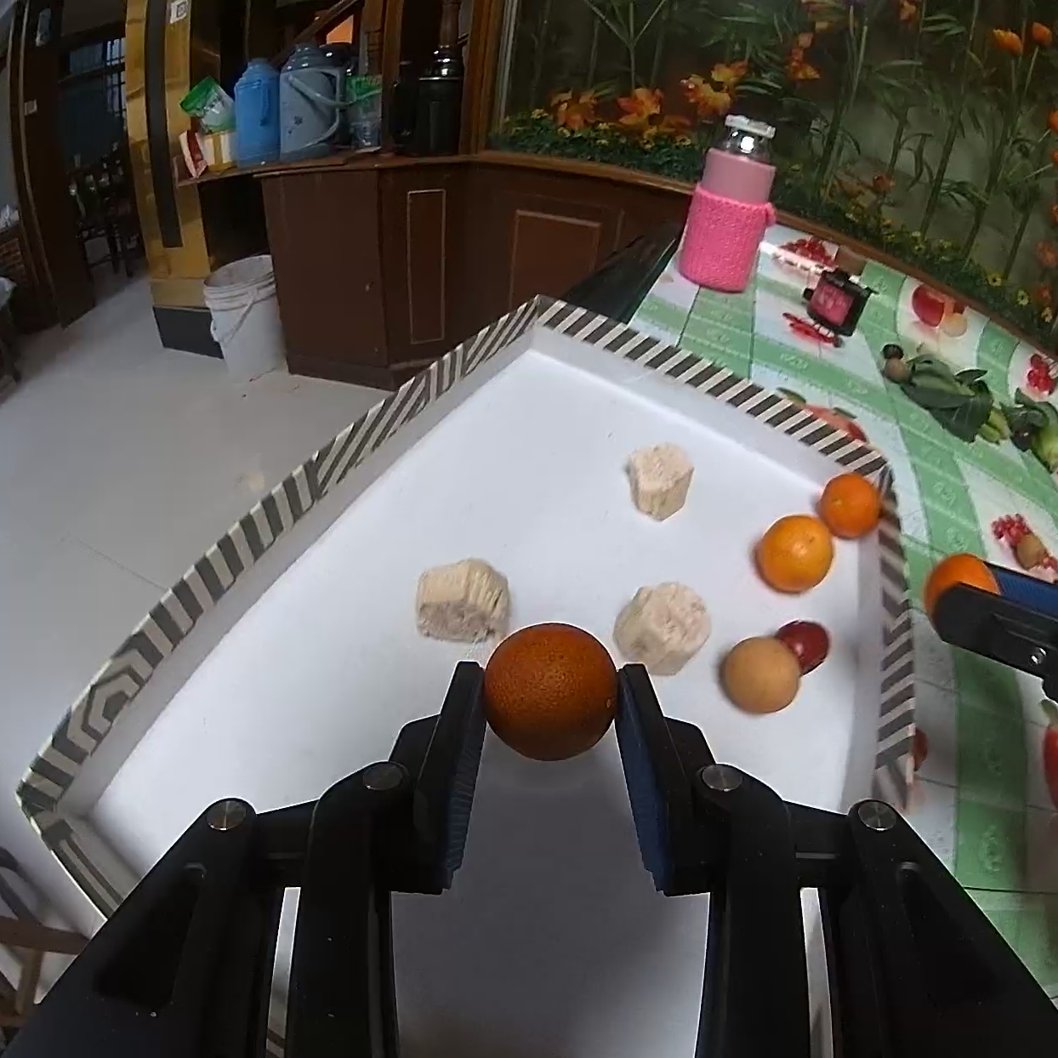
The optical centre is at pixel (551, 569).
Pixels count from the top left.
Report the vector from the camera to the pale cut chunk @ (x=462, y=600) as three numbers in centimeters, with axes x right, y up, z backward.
(-2.6, -1.3, -15.5)

